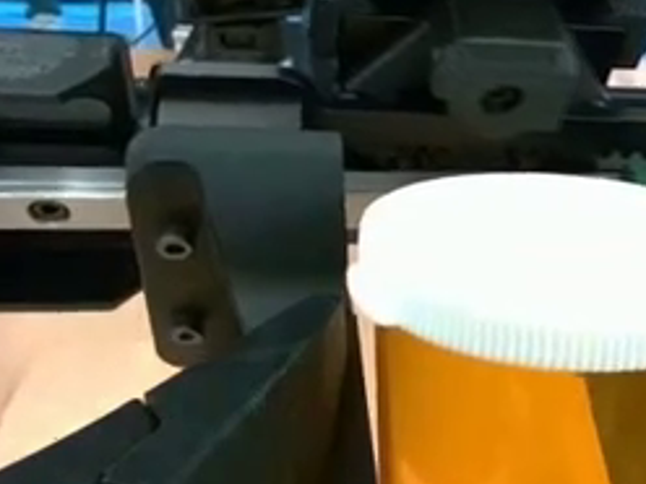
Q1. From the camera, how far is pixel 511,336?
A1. 79 millimetres

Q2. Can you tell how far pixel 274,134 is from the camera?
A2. 120 millimetres

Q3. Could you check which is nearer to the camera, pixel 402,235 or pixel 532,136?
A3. pixel 402,235

